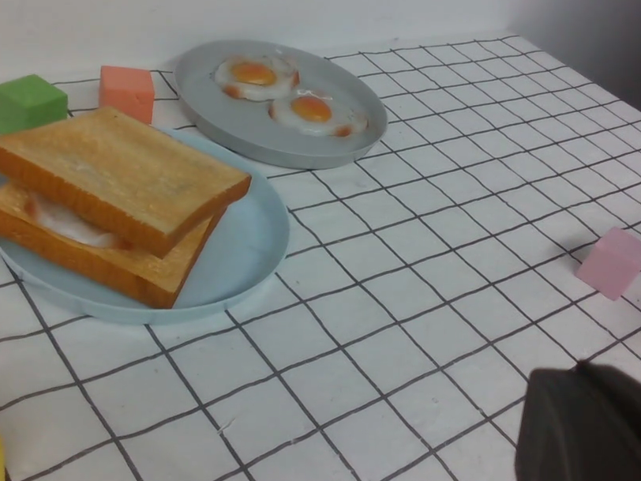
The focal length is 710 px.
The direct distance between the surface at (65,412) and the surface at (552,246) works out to 43.2 centimeters.
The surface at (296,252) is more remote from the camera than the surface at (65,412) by 16.4 centimeters.
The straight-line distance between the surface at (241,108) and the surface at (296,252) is 16.7 centimeters.
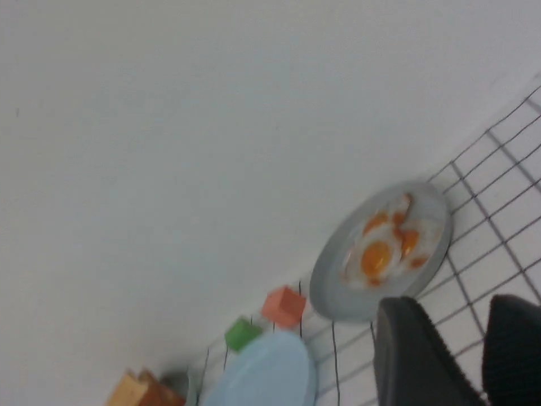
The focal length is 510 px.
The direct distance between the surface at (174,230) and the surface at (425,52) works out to 35.2 centimeters.
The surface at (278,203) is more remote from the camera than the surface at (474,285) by 19.4 centimeters.
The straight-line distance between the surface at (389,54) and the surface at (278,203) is 20.8 centimeters.
